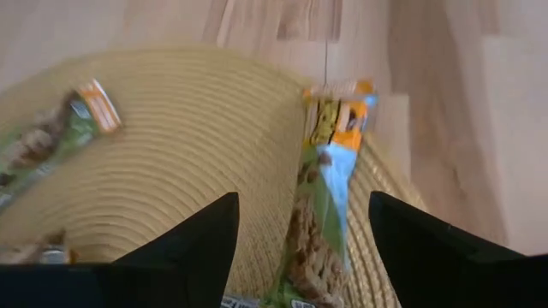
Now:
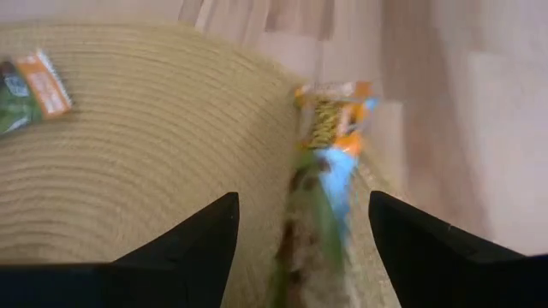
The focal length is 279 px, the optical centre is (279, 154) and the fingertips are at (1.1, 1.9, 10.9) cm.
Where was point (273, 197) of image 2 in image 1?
[286, 189]
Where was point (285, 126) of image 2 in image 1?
[296, 125]
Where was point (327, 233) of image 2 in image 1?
[328, 220]
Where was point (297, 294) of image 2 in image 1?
[302, 273]
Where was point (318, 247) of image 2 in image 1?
[318, 232]
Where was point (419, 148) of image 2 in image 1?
[427, 139]
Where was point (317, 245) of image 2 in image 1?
[318, 230]
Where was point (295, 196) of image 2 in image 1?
[301, 188]
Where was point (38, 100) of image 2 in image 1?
[96, 120]
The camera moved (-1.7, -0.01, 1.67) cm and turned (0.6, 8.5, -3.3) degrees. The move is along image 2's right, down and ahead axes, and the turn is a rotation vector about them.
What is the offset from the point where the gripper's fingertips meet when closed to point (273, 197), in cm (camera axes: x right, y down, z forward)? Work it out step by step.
Same point in image 1: (286, 189)
Lens distortion: small
Corrected for the turn = (286, 189) rotated by (-0.6, -8.5, 3.3) degrees = (242, 191)
Disparity in x = 242 − 273 = -31 px
Pixels from centre = 242 − 279 = -37 px
Depth = (focal length × move right − pixels from centre × move ahead) / disparity = (279 × (-1.7) − (-37) × 1.67) / (-31) = (-474.3 − (-61.79)) / (-31) = -412.51 / (-31) = 13.3 cm
Right of the camera = (x − centre x) × depth / focal length = (273 − 279) × 13.3 / 279 = -0.3 cm
Down from the camera = (y − centre y) × depth / focal length = (197 − 154) × 13.3 / 279 = 2.0 cm
From the fingertips = (right, down, depth) − fingertips = (-0.3, 2.0, 13.3) − (1.1, 1.9, 10.9) = (-1.4, 0.1, 2.4) cm
Between the fingers? no
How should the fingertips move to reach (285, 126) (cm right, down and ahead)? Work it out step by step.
Same point in image 1: (296, 125)
Lens distortion: small
Corrected for the turn = (296, 125) rotated by (-0.6, -8.5, 3.3) degrees = (256, 128)
Disparity in x = 256 − 285 = -29 px
Pixels from centre = 256 − 279 = -23 px
Depth = (focal length × move right − pixels from centre × move ahead) / disparity = (279 × (-1.7) − (-23) × 1.67) / (-29) = (-474.3 − (-38.41)) / (-29) = -435.89 / (-29) = 15.0 cm
Right of the camera = (x − centre x) × depth / focal length = (285 − 279) × 15.0 / 279 = 0.3 cm
Down from the camera = (y − centre y) × depth / focal length = (126 − 154) × 15.0 / 279 = -1.5 cm
From the fingertips = (right, down, depth) − fingertips = (0.3, -1.5, 15.0) − (1.1, 1.9, 10.9) = (-0.8, -3.4, 4.1) cm
Between the fingers? no
